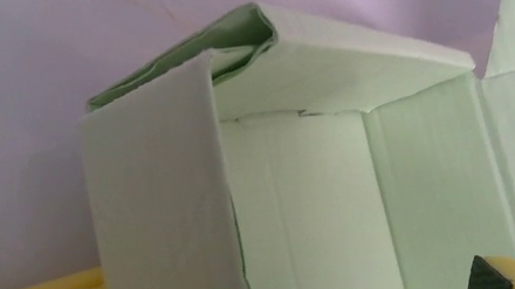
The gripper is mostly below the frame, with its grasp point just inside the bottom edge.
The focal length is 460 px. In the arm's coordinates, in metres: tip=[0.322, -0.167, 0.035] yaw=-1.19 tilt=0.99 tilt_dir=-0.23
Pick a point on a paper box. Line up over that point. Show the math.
Paper box: at (301, 177)
Going straight down, the gripper lands at: (265, 278)
Gap right in the image ≈ 0.011 m
Gap up in the image ≈ 0.025 m
Image right, in the arm's axes = (cos(yaw), sin(yaw)) = (cos(-1.19), sin(-1.19)) = (0.372, -0.928)
Image up, in the arm's axes = (-sin(yaw), cos(yaw)) = (0.928, 0.372)
Move = gap right × image right + gap up × image up = 0.011 × (0.372, -0.928) + 0.025 × (0.928, 0.372) = (0.027, -0.001) m
Goal = tip + move = (0.322, -0.167) + (0.027, -0.001) = (0.349, -0.168) m
Distance to move = √(0.027² + (-0.001)²) = 0.027 m
Lined up before the move (within 0.02 m)? 0.027 ≥ 0.02, so no
